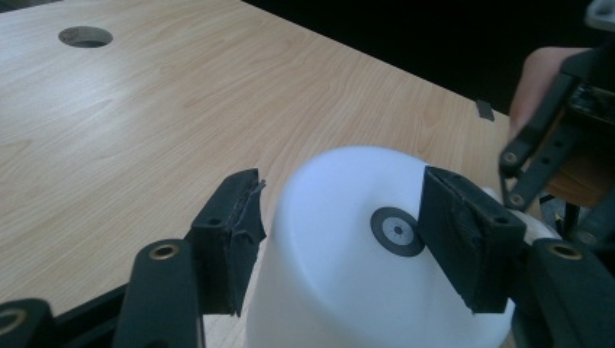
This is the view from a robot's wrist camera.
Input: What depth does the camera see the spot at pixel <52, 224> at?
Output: 19.7 cm
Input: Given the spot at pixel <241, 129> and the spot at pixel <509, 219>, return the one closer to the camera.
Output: the spot at pixel <509, 219>
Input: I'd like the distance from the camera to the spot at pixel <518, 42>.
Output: 46.6 cm
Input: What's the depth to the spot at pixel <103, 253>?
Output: 19.2 cm
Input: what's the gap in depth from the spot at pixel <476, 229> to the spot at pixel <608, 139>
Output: 7.0 cm
